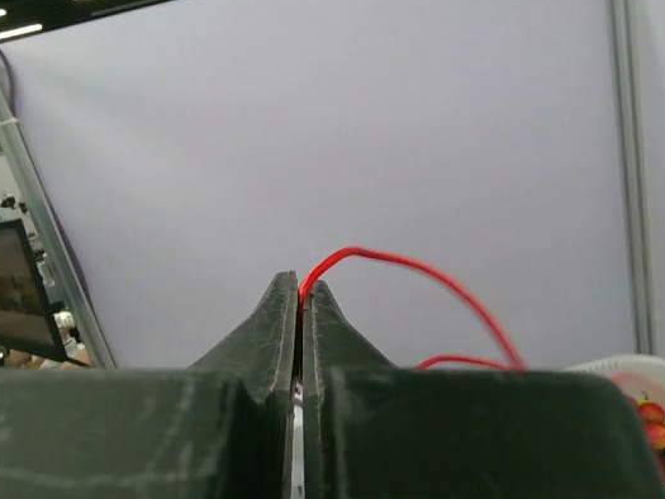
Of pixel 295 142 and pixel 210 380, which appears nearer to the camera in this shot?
pixel 210 380

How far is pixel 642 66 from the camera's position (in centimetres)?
85.4

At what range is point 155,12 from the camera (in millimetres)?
718

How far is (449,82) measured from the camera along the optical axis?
0.83 meters

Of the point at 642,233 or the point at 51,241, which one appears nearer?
the point at 51,241

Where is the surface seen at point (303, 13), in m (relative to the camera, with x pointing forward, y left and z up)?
(0.758, 0.046, 0.370)

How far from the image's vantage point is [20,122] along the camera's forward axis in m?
0.72

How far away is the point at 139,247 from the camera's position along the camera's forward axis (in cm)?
81.1

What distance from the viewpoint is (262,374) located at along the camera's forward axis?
0.251 ft

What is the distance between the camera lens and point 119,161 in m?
0.77

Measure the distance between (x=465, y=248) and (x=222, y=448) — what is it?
36.33 inches

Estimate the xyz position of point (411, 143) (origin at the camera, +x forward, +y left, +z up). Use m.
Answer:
(0.850, -0.134, 0.182)

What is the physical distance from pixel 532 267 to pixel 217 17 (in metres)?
0.72

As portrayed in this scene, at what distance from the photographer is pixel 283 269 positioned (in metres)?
0.87

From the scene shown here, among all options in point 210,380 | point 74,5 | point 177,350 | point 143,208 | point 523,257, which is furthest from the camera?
point 74,5

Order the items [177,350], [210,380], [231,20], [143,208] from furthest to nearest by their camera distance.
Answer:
[177,350] > [143,208] > [231,20] > [210,380]

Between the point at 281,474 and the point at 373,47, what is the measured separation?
2.670 feet

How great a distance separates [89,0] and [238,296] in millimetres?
4321

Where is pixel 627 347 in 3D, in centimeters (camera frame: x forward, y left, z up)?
(106.3, -61.4, -20.4)

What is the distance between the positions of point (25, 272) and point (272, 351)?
3.381 feet

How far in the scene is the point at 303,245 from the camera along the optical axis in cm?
86.3

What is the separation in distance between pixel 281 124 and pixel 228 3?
20.1cm
